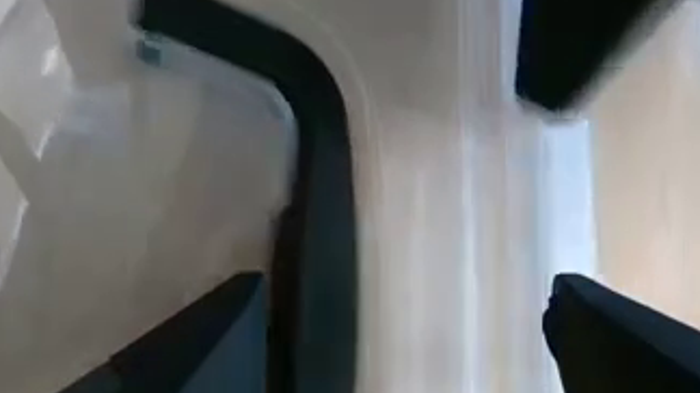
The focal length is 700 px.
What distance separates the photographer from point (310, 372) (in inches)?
4.85

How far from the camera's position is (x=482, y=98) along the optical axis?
0.159 metres

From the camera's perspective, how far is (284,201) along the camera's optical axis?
4.98 inches

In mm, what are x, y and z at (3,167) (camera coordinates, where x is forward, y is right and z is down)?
(100, -50, -4)

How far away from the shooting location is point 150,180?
0.113 metres

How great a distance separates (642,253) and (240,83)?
0.121 metres

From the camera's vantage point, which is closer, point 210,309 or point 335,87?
point 210,309

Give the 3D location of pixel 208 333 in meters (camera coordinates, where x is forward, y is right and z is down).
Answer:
(0.083, -0.017, 0.016)

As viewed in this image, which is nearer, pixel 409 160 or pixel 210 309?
pixel 210 309

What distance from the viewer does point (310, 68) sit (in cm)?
13.3

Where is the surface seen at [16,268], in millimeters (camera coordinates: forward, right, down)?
(100, -48, 10)

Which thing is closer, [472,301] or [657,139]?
[472,301]

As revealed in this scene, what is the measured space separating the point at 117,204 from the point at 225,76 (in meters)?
0.030

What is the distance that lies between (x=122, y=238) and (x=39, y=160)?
17 millimetres

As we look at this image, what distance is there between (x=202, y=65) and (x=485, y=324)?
0.080 m

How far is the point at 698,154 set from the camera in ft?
0.691

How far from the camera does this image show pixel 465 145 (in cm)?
15.4

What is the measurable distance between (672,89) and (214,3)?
146 millimetres

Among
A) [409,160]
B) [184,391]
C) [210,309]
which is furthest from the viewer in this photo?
[409,160]

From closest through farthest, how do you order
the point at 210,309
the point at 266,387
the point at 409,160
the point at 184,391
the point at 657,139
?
the point at 184,391 < the point at 210,309 < the point at 266,387 < the point at 409,160 < the point at 657,139

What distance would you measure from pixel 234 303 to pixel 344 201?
4.4cm

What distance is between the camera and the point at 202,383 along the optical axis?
2.94 inches

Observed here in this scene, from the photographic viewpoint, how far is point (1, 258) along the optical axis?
3.89 inches
